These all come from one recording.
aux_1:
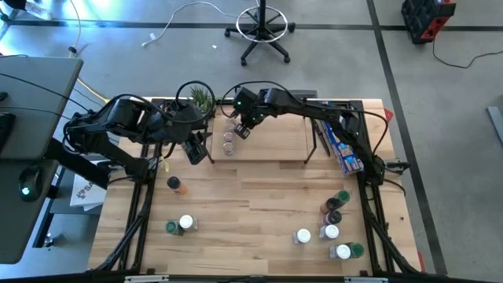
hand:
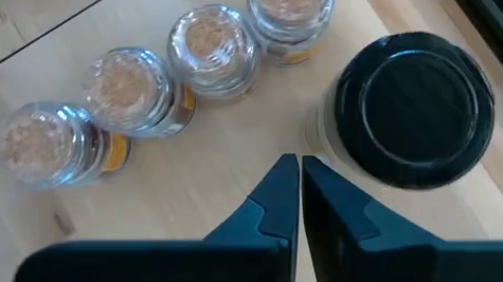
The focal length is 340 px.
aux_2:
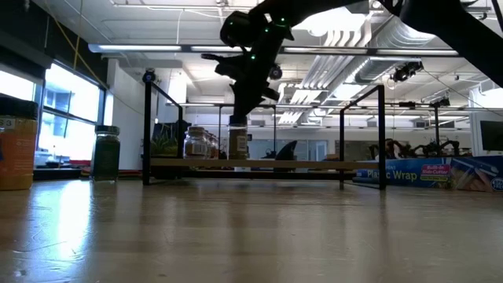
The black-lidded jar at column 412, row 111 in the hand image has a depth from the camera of 94 mm.
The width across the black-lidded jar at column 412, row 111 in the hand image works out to 43 mm.
